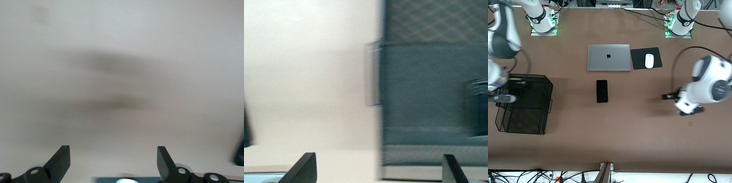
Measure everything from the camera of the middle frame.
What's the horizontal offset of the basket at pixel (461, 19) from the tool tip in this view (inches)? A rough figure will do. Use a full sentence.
The arm's lateral step to align the jaws with the basket at pixel (461, 19) is 5 inches to the right.
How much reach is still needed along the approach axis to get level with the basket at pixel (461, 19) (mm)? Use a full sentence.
Measured along the approach axis, the fingertips are short of the basket at pixel (461, 19) by 251 millimeters.
